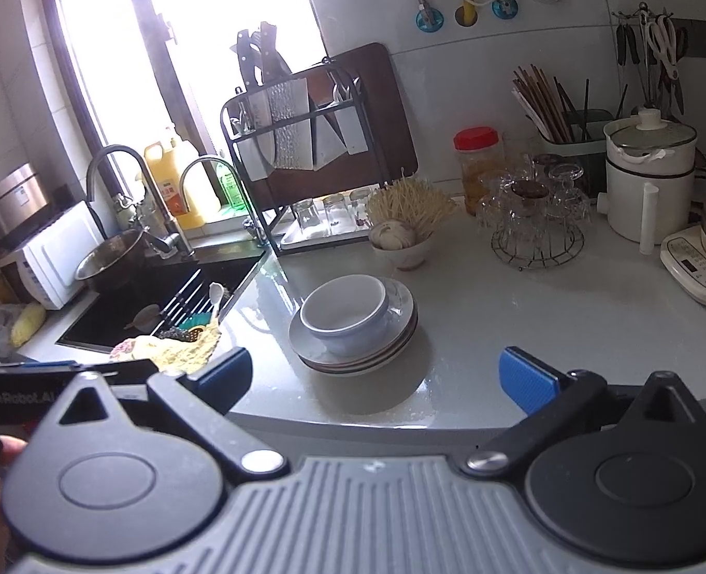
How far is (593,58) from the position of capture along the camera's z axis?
1.851 ft

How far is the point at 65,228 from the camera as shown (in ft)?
3.529

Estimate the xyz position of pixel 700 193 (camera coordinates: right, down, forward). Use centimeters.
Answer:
(72.6, -18.0, 53.9)

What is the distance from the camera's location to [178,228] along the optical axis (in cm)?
103.4

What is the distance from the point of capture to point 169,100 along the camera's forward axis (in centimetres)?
101.6

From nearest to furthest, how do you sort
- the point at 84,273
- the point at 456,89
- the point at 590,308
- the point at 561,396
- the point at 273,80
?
the point at 561,396, the point at 590,308, the point at 273,80, the point at 456,89, the point at 84,273

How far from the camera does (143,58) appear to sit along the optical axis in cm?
97.8

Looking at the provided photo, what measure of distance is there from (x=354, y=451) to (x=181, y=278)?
84.6 cm

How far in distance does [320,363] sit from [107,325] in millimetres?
994

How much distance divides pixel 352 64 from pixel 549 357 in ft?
2.136

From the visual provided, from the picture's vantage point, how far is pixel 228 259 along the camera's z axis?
3.219 feet

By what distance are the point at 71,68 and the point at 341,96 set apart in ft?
4.097

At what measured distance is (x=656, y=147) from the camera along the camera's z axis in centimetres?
41.2

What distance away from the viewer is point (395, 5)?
2.042 feet

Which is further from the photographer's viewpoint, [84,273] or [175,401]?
[84,273]

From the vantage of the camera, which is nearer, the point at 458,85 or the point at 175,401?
the point at 175,401

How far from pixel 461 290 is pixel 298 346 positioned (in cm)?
27.1

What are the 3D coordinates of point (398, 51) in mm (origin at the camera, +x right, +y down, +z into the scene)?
(89, -489, 689)

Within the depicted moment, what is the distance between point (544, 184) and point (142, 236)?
3.766 ft

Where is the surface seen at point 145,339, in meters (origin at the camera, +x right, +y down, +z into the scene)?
(-0.449, 0.121, 0.738)

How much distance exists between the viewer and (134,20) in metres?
0.878

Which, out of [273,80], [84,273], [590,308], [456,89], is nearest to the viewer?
[590,308]
